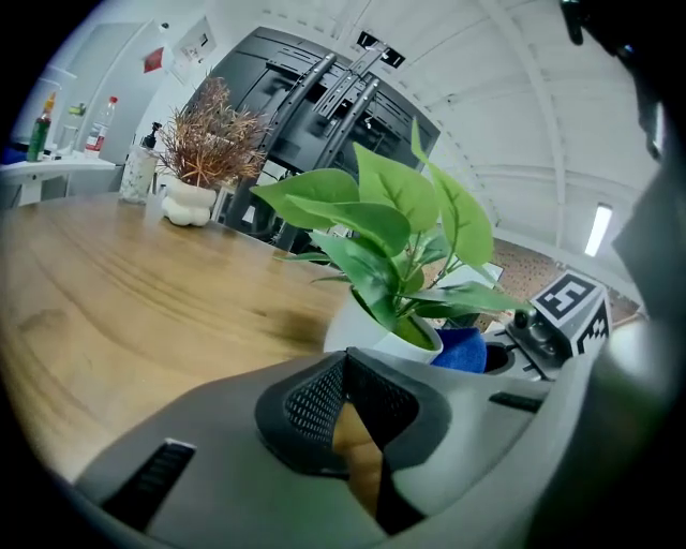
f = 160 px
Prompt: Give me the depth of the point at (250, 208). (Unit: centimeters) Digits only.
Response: 144.3

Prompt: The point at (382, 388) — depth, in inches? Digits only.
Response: 2.8

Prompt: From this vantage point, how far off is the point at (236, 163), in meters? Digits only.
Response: 0.247

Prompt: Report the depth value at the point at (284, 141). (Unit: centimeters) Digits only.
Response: 51.1

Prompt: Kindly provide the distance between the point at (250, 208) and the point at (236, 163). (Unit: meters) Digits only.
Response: 1.476

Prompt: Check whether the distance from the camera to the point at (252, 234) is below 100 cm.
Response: Nope.

